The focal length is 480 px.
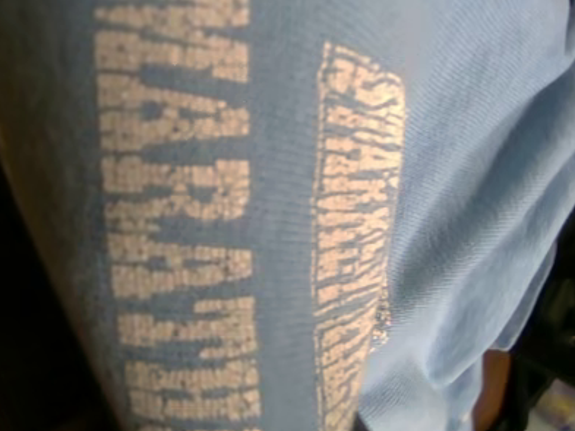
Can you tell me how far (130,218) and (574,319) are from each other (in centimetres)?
17.7

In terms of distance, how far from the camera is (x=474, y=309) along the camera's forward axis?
15.2cm

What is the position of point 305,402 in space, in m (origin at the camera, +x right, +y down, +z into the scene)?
(0.002, 0.026, 0.066)

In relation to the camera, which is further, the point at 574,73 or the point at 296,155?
the point at 574,73

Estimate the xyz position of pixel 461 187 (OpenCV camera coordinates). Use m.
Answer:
(0.048, -0.008, 0.133)

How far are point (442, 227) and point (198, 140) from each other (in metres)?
0.10

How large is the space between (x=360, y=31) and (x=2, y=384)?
0.259ft

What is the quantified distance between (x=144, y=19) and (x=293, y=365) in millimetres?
46

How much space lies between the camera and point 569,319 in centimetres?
17.6

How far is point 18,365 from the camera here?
77 mm

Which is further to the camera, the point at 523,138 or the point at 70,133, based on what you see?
the point at 523,138

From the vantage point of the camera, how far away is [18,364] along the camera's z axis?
0.08 metres

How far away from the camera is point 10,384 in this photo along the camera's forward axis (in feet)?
0.25

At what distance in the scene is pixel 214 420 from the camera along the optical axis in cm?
5.9

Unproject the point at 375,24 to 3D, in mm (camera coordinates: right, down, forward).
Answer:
(12, -27, 69)

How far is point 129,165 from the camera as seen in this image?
51 millimetres

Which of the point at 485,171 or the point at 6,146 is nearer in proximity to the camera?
the point at 6,146

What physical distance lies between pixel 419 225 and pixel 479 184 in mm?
27

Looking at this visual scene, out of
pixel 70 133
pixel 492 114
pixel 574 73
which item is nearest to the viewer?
pixel 70 133

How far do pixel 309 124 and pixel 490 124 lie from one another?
9.1 centimetres

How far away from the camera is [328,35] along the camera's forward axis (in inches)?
2.43

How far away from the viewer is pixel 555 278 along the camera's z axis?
0.588ft

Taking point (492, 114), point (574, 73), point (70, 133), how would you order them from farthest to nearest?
point (574, 73) > point (492, 114) > point (70, 133)
